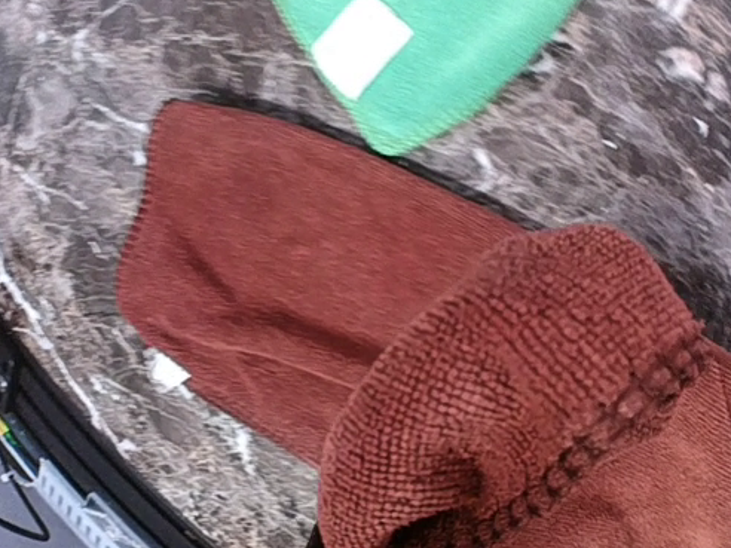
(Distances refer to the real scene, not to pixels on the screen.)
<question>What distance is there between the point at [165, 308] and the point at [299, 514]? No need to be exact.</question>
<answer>Around 123 mm</answer>
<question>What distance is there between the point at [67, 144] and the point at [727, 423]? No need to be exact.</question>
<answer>Around 339 mm</answer>
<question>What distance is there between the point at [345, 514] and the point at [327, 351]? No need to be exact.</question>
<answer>Around 124 mm</answer>
